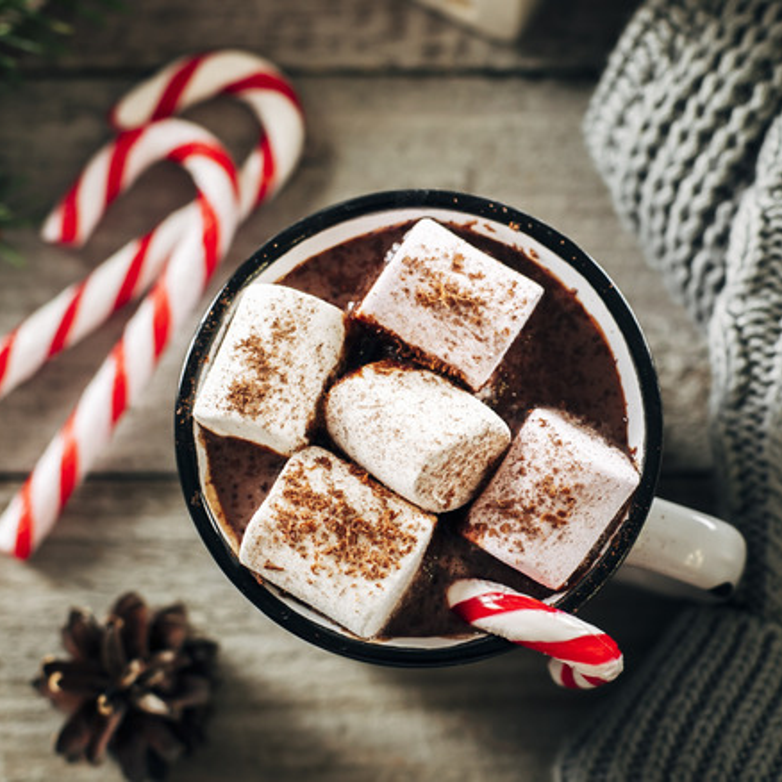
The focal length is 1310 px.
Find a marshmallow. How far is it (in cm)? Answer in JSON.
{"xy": [338, 540], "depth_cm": 22.8}
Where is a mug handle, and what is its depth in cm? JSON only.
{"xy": [684, 554], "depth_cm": 24.8}
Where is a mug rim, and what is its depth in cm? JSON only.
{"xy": [284, 247], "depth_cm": 23.7}
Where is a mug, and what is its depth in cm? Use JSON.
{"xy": [647, 516], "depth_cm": 24.0}
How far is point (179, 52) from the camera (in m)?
0.331
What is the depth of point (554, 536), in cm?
23.0
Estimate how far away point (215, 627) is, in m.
0.319
